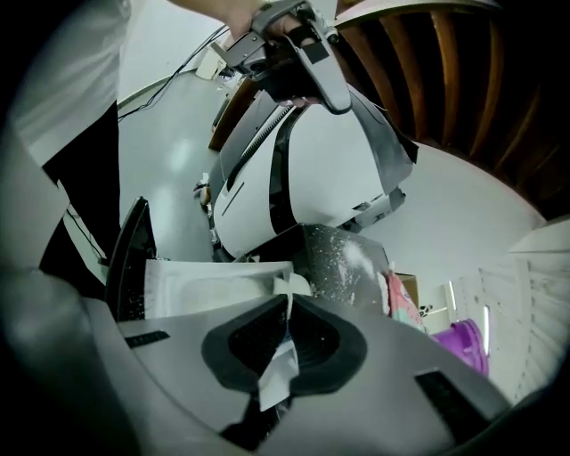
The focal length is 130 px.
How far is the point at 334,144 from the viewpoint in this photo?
29.1 centimetres

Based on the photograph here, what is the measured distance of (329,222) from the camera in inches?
19.07

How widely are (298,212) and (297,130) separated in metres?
0.244

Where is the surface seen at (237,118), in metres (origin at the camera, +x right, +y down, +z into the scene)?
(-0.474, -1.026, 1.011)

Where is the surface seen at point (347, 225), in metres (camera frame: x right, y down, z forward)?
(0.492, -0.020, 1.050)

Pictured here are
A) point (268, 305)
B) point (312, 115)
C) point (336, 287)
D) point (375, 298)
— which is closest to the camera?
point (268, 305)

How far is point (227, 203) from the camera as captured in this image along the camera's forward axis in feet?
1.909

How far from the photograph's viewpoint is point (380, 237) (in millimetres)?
1151

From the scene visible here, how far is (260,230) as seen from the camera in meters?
0.500

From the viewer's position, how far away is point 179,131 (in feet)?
3.128

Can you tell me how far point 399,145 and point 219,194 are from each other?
2.437ft

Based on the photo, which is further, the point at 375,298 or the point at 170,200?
the point at 170,200

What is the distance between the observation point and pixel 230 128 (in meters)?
1.075

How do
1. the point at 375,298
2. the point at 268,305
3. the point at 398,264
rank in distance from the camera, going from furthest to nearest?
the point at 398,264
the point at 375,298
the point at 268,305

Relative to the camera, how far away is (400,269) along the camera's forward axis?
1.041 meters

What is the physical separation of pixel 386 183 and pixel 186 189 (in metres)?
1.236

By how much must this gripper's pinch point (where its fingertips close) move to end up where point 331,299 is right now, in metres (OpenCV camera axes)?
(0.053, 0.022, 0.021)

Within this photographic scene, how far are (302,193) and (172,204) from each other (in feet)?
3.154

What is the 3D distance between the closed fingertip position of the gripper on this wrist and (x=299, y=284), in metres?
0.030

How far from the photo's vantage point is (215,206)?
0.680 m

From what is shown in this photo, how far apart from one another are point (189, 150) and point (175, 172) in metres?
0.302

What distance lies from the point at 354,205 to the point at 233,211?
0.474 meters

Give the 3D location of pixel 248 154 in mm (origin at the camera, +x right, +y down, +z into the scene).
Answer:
(-147, -272, 448)

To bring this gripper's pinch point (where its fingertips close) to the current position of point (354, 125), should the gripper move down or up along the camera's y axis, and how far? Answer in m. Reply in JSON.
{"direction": "up", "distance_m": 0.292}

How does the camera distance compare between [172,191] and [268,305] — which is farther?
[172,191]

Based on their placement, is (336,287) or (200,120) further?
(200,120)

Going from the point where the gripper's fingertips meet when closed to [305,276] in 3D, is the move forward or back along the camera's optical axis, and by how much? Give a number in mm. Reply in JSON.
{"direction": "forward", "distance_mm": 24}
